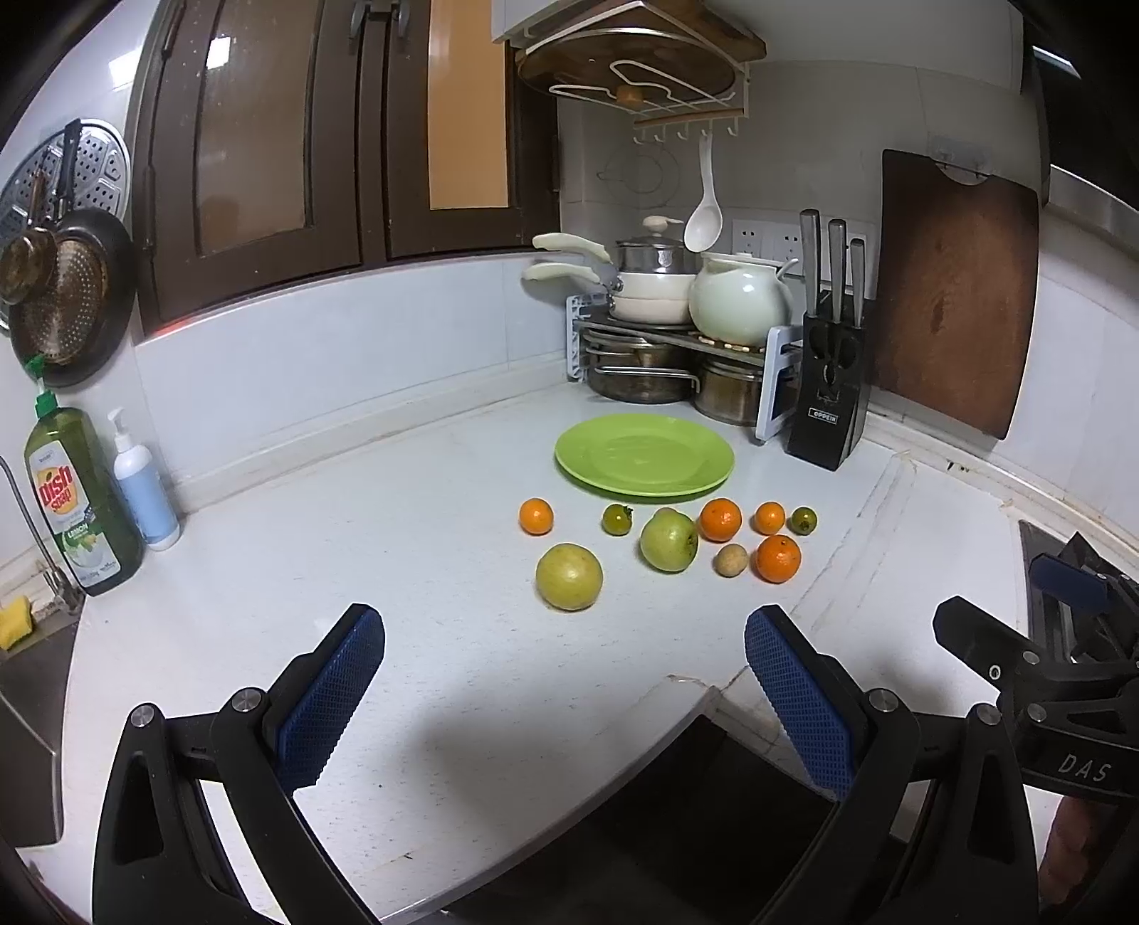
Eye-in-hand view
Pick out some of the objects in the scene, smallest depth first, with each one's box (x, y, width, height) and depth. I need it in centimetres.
- yellow-green round fruit: [535, 543, 68, 68]; 31.0 cm
- orange: [753, 535, 49, 48]; 33.3 cm
- yellow-green round fruit: [639, 507, 59, 66]; 34.5 cm
- yellow-green round fruit: [713, 544, 37, 34]; 34.7 cm
- orange: [699, 498, 43, 45]; 38.1 cm
- yellow-green round fruit: [787, 507, 31, 29]; 38.9 cm
- orange: [752, 502, 34, 34]; 39.2 cm
- small green fruit: [602, 504, 30, 32]; 40.3 cm
- orange: [519, 498, 35, 37]; 40.4 cm
- black knife block: [787, 295, 83, 176]; 49.8 cm
- green plate: [555, 413, 179, 85]; 54.8 cm
- white ladle: [683, 132, 40, 121]; 59.5 cm

